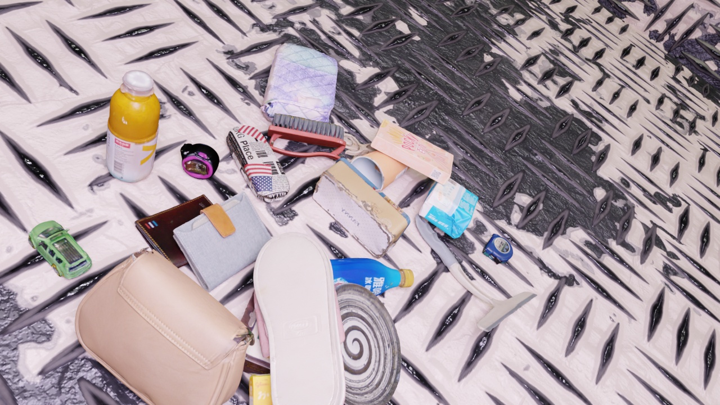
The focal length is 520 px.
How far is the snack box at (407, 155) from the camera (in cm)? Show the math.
Edges: (376, 133), (451, 173)
True size ≈ 16.1 cm
Size in pixels = √((451 − 376)² + (173 − 133)²) = 85 px
Depth = focal length × true size ÷ size in pixels = 520 × 16.1 ÷ 85 = 98.5 cm
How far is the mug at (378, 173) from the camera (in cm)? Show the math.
Edges: (357, 156), (387, 186)
True size ≈ 8.2 cm
Size in pixels = √((387 − 357)² + (186 − 156)²) = 42 px
Depth = focal length × true size ÷ size in pixels = 520 × 8.2 ÷ 42 = 101.5 cm
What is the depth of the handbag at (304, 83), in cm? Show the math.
Edges: (299, 45), (299, 116)
True size ≈ 14.3 cm
Size in pixels = 116 − 45 = 71 px
Depth = focal length × true size ÷ size in pixels = 520 × 14.3 ÷ 71 = 104.7 cm
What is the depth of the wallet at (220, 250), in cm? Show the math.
Edges: (187, 263), (260, 218)
True size ≈ 12.5 cm
Size in pixels = √((260 − 187)² + (263 − 218)²) = 86 px
Depth = focal length × true size ÷ size in pixels = 520 × 12.5 ÷ 86 = 75.6 cm
